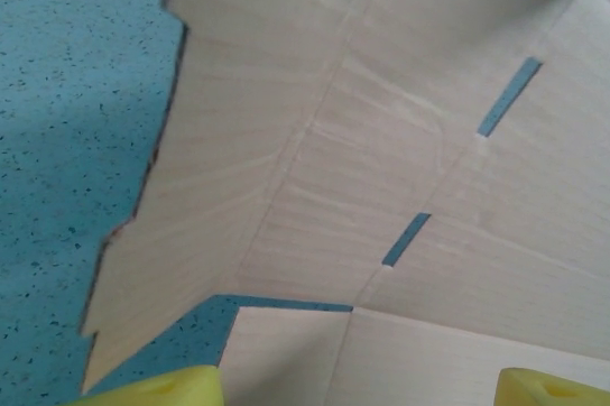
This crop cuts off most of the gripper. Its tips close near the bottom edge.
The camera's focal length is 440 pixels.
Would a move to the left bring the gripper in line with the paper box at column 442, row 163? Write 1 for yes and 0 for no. 0
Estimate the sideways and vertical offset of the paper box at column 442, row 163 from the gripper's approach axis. 19 mm right, 40 mm up
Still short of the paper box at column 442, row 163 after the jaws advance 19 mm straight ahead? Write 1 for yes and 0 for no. 1
